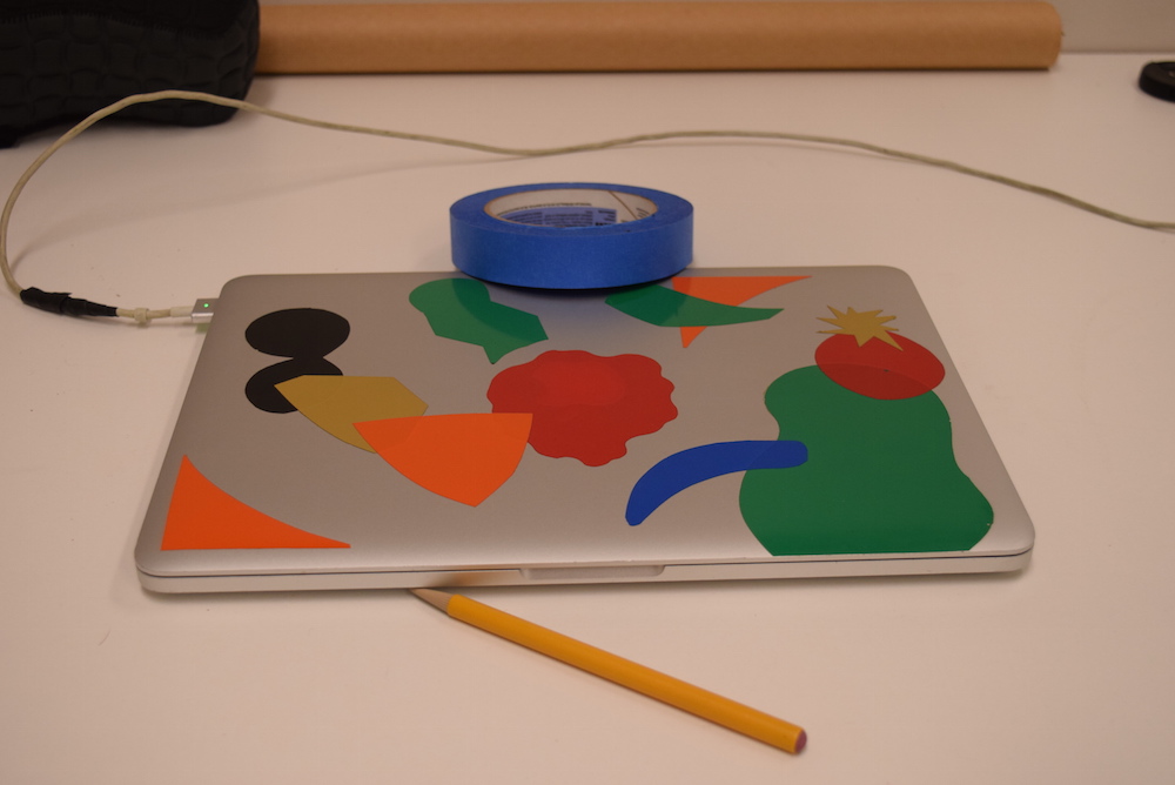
(1) I'd like to know the width of the yellow pencil. Give it in centimetres.
Solution: 0.8 centimetres
(2) What is the longest dimension of the silver laptop?
A. 31.2 centimetres
B. 67.9 centimetres
Solution: A. 31.2 centimetres
(3) What's the physical length of the blue roll of masking tape?
A. 24.5 centimetres
B. 11.3 centimetres
Solution: B. 11.3 centimetres
(4) Work out how far the blue roll of masking tape is from the camera's viewpoint.
A. 59.9 centimetres
B. 126.7 centimetres
Solution: A. 59.9 centimetres
